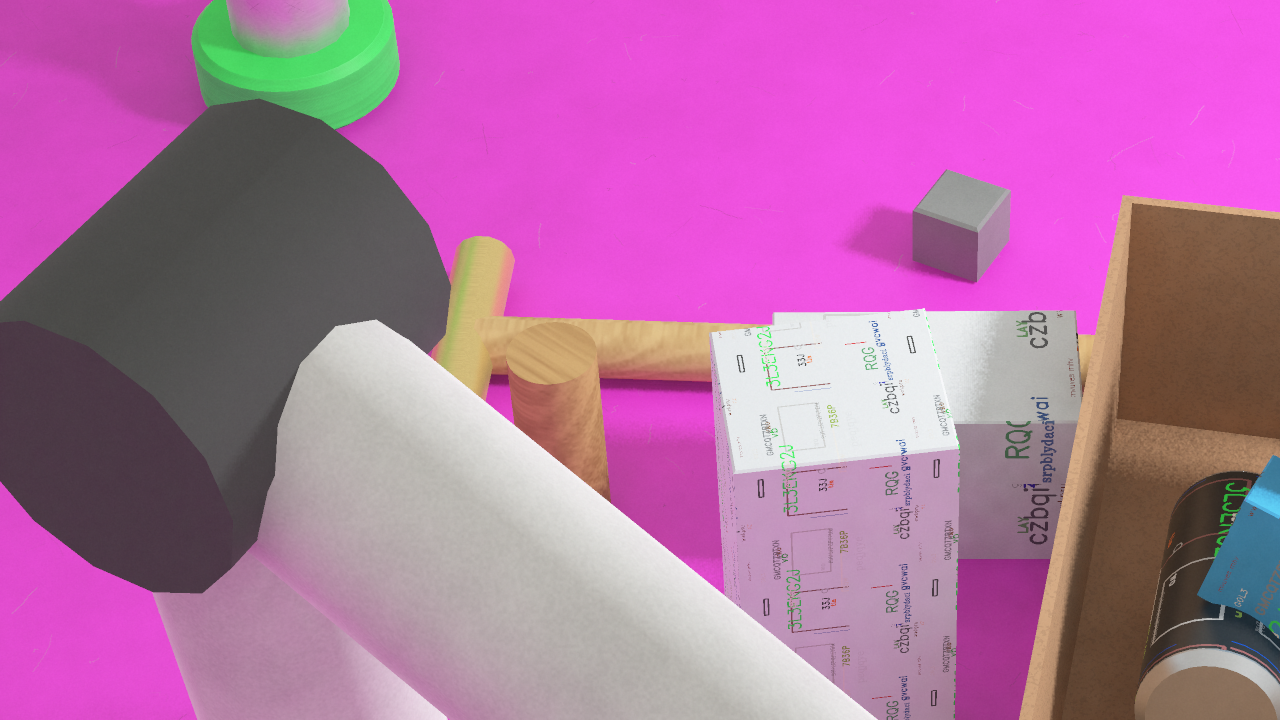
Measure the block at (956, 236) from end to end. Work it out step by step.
True span ~ 4.2 cm
Endpoints: (945, 271), (976, 179)
Apparent span = sqrt((976 - 945)**2 + (271 - 179)**2) = 97 px
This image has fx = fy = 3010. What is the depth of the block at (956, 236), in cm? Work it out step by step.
Distance = focal length * true span / apparent span = 3010 * 4.2 / 97 = 130.3 cm
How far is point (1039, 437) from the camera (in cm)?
114.4
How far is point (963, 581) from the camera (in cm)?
118.5
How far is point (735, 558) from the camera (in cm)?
100.4
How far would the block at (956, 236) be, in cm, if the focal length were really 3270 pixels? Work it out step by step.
Distance = focal length * true span / apparent span = 3270 * 4.2 / 97 = 141.6 cm
